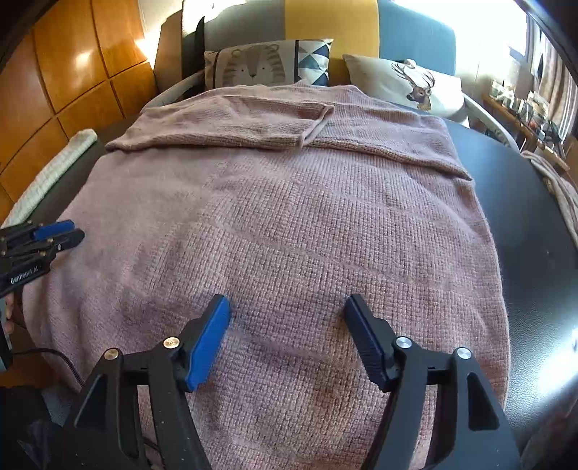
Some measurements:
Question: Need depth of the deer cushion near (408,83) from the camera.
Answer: approx. 543 mm

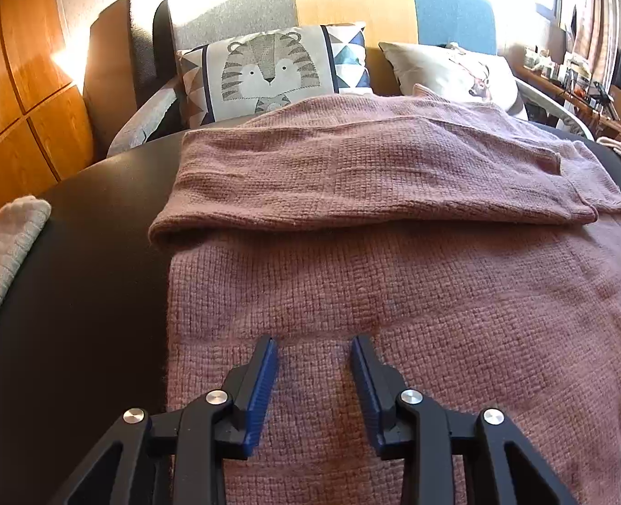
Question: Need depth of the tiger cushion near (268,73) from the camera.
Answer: approx. 606 mm

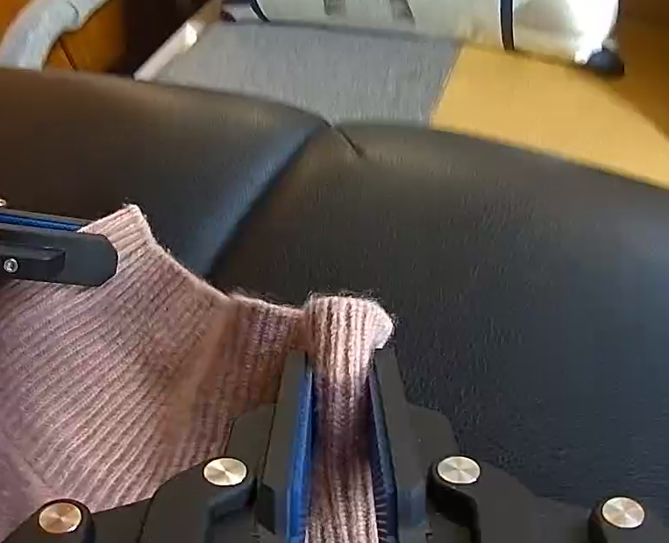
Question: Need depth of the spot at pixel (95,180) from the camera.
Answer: approx. 254 mm

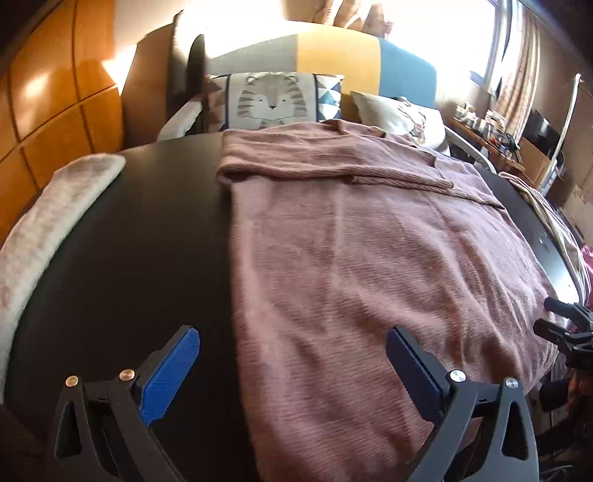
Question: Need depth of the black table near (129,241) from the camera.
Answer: approx. 208 mm

